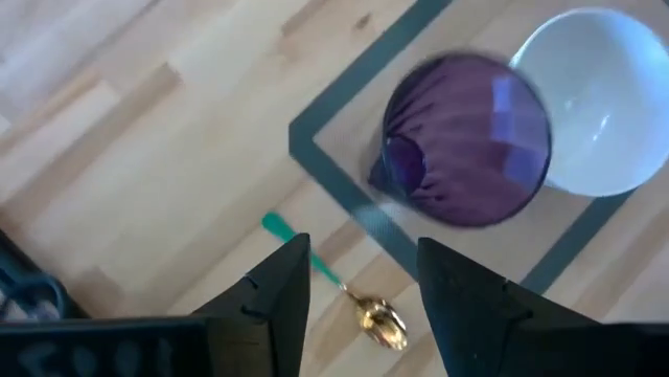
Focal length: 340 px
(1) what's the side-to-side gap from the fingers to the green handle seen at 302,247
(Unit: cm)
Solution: 2.0 centimetres to the left, approximately.
